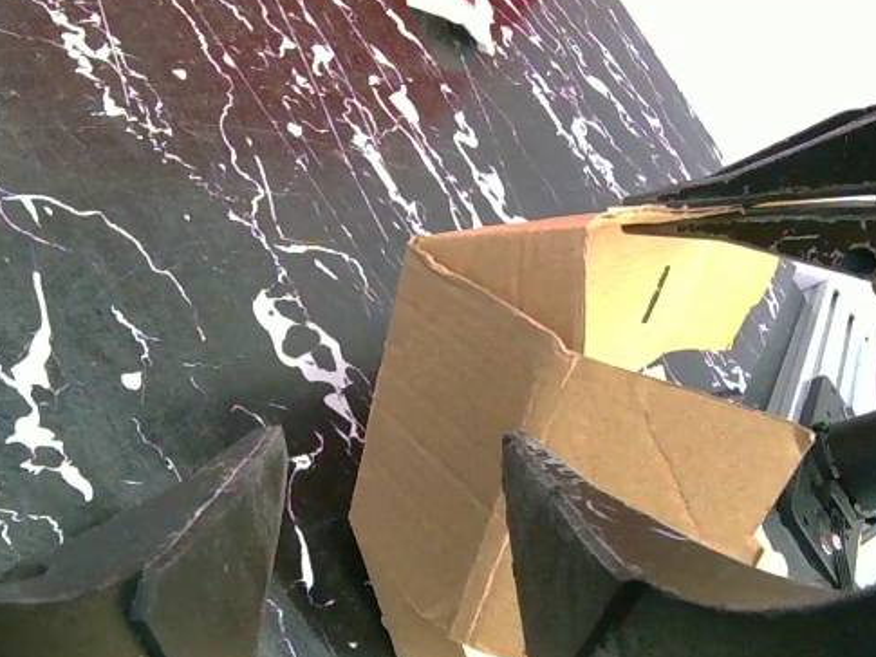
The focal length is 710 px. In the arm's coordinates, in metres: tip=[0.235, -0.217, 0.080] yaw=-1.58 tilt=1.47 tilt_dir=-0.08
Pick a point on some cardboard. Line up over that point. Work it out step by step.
Cardboard: pixel (526, 325)
Going straight down, the gripper lands at: (230, 538)
Offset right in the image ≈ 0.014 m
Offset up in the image ≈ 0.023 m
Image right, in the arm's axes = (cos(yaw), sin(yaw)) = (cos(-1.58), sin(-1.58)) = (-0.009, -1.000)
Image up, in the arm's axes = (-sin(yaw), cos(yaw)) = (1.000, -0.009)
Move = offset right · image right + offset up · image up = 0.014 · (-0.009, -1.000) + 0.023 · (1.000, -0.009) = (0.023, -0.014) m
Target = tip + move = (0.235, -0.217) + (0.023, -0.014) = (0.258, -0.231) m
Length of the move = √(0.023² + (-0.014)²) = 0.027 m
Lined up before the move (within 0.02 m)? 0.027 ≥ 0.02, so no
